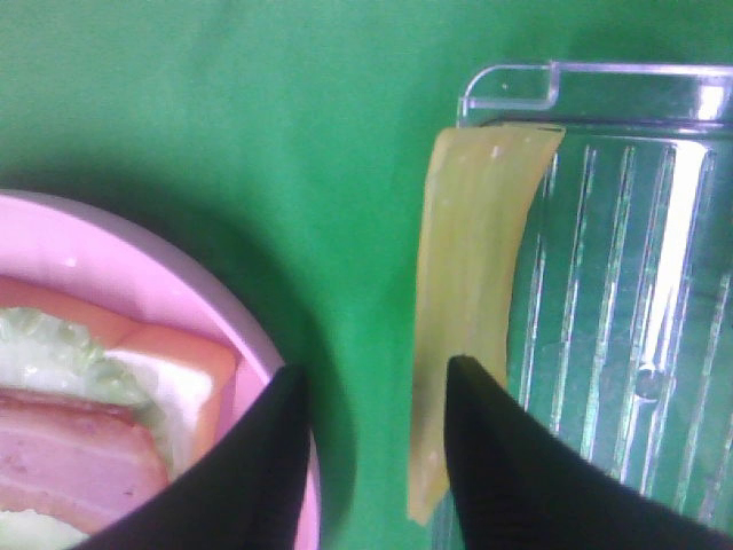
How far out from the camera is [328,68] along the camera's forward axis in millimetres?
190

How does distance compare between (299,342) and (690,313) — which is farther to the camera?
(299,342)

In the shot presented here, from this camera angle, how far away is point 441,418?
0.13 m

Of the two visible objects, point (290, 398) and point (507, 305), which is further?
point (507, 305)

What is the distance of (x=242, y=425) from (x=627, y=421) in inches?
6.24

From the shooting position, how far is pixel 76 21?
20.0 centimetres

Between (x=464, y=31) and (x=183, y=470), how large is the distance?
17.8 centimetres

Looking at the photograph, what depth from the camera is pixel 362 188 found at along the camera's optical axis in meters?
0.20

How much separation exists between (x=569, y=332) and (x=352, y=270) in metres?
0.08

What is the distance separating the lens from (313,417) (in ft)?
0.73

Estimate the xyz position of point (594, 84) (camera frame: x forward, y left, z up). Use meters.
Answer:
(0.178, -0.070, 0.052)

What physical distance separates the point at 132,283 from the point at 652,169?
181 millimetres

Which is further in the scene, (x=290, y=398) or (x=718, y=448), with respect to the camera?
(x=718, y=448)

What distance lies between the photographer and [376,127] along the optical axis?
0.19 meters

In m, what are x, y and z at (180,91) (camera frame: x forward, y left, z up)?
(0.200, 0.065, 0.057)

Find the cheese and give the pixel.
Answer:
(470, 322)

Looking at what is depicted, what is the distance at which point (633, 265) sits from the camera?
0.19m

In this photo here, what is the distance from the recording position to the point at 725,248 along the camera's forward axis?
0.603 feet
